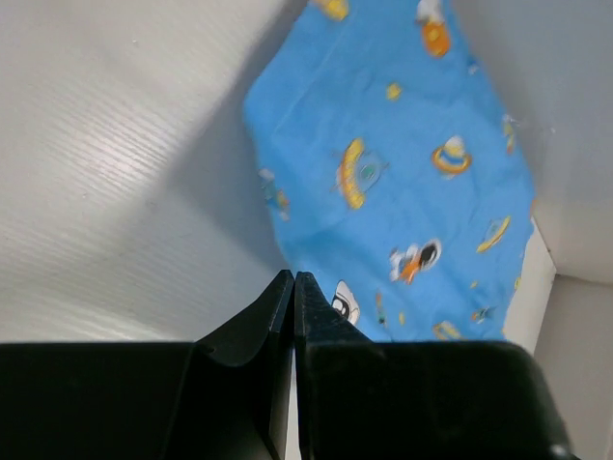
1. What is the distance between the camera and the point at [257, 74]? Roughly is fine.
22 cm
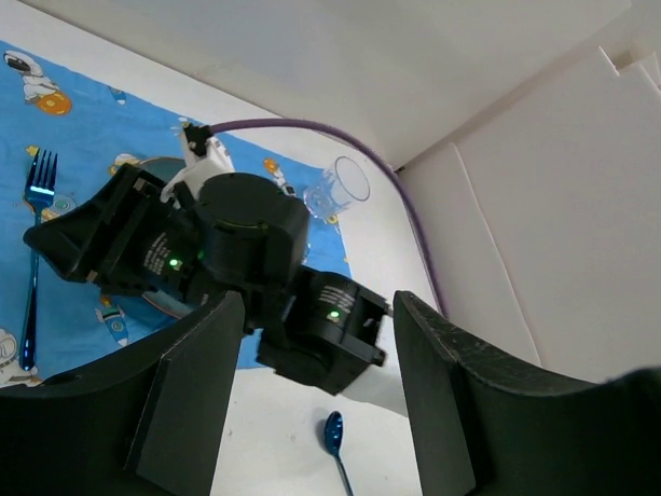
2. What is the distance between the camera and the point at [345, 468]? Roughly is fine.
55 cm
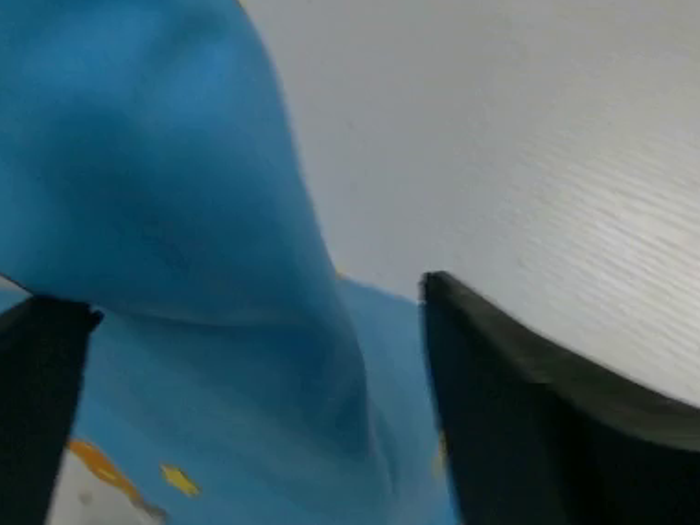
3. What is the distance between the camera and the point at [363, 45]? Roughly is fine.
28 cm
